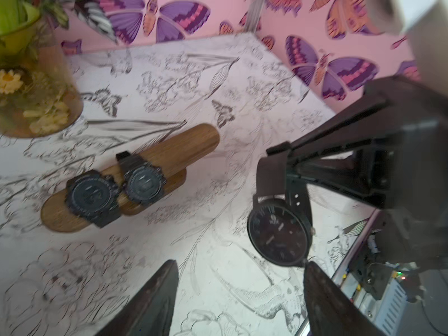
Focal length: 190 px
- Are the jaws located left of the wooden stand at column 188, row 146 in this frame?
Options: No | Yes
- No
- Which way must the wooden stand at column 188, row 146 move to reach the black watch at column 93, row 190, left or right?
Options: left | right
- left
